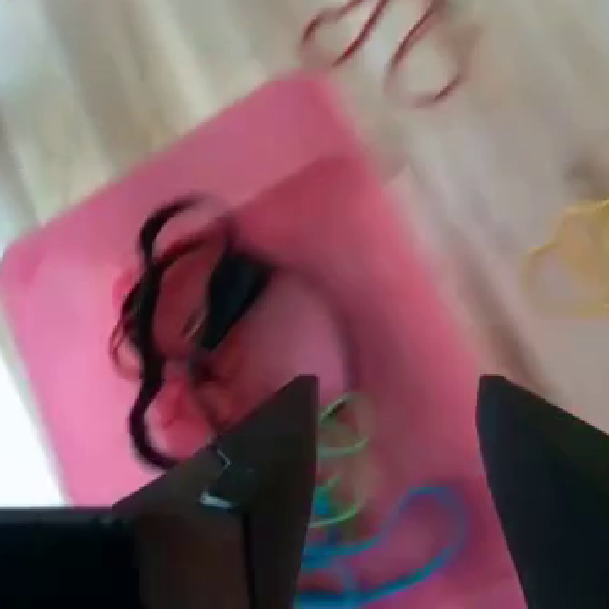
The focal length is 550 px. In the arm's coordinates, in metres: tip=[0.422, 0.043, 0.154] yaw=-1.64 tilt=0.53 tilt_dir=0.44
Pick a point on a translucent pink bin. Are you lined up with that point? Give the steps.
Translucent pink bin: at (274, 158)
Spot straight below the gripper: (475, 385)
Error right in the picture ~ -0.099 m
Error up in the picture ~ 0.119 m
Picture right, in the arm's axes = (cos(yaw), sin(yaw)) = (cos(-1.64), sin(-1.64)) = (-0.069, -0.998)
Picture up, in the arm's axes = (-sin(yaw), cos(yaw)) = (0.998, -0.069)
Move = error right * picture right + error up * picture up = -0.099 * (-0.069, -0.998) + 0.119 * (0.998, -0.069) = (0.126, 0.091) m
New position = tip + move = (0.422, 0.043) + (0.126, 0.091) = (0.548, 0.134) m
Distance to move = sqrt(0.126**2 + 0.091**2) = 0.155 m
Lined up (within 0.02 m)? 0.155 >= 0.02, so no
